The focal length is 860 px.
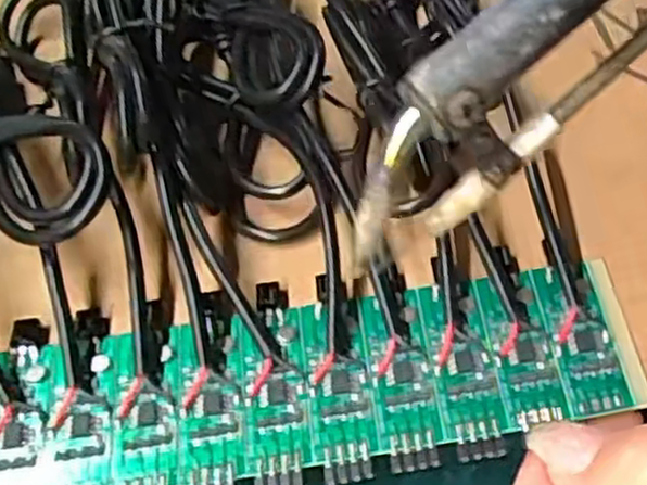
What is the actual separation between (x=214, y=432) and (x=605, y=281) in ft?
0.305

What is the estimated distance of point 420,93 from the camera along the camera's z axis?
0.140 meters

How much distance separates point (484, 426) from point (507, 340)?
0.021m

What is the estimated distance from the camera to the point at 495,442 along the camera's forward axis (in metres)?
0.172

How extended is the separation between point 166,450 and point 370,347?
47 millimetres

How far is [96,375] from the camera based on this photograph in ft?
0.632

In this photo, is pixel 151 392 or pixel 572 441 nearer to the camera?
pixel 572 441

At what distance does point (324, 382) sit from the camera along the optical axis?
0.186m

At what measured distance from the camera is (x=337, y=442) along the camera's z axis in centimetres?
17.8

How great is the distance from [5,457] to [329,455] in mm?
65

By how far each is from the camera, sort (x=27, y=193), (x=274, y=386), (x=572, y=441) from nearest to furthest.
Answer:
(x=572, y=441) → (x=274, y=386) → (x=27, y=193)

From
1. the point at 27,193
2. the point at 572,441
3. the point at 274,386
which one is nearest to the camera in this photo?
the point at 572,441

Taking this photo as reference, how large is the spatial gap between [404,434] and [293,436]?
2.3cm

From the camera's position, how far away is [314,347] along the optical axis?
19.0 cm

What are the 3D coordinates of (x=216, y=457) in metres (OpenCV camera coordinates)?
(-0.021, 0.043, 0.179)

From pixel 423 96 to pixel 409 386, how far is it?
6.9cm

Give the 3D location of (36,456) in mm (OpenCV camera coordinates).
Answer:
(-57, 43, 183)

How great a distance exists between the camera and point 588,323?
18.5cm

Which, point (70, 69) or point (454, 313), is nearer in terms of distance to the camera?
point (454, 313)

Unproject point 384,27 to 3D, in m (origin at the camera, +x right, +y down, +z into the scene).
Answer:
(0.017, -0.060, 0.234)

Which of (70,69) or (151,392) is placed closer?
(151,392)

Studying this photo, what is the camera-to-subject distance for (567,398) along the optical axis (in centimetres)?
17.7

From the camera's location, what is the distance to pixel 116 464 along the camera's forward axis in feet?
0.592
